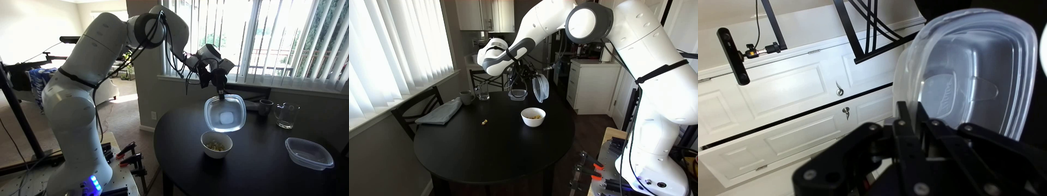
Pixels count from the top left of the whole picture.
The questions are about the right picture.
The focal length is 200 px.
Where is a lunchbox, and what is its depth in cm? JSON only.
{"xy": [973, 68], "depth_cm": 20.4}
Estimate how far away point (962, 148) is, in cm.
9.6
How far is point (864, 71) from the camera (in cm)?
162.1
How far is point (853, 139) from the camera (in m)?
0.110
